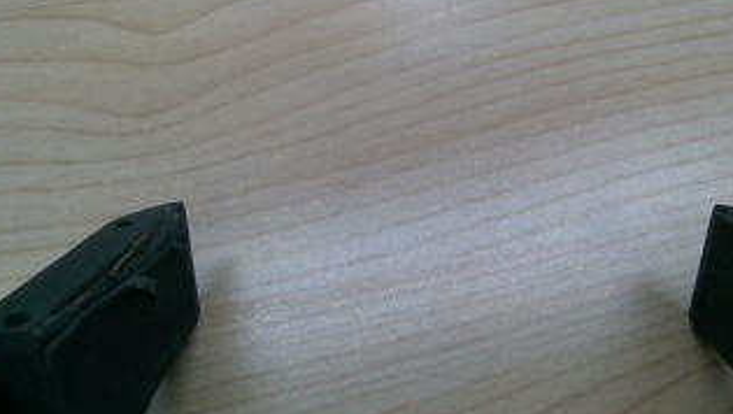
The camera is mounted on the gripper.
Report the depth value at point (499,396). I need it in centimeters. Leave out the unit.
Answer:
8.8
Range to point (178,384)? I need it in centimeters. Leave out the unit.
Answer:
9.2
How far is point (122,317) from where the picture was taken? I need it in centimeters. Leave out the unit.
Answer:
6.8
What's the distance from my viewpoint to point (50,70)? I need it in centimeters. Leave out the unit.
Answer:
12.4
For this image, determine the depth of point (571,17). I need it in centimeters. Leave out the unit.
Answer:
12.4
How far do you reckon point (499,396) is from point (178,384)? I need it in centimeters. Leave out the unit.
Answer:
5.8
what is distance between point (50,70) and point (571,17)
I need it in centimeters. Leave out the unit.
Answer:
12.8
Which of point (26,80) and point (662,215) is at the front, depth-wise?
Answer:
point (662,215)
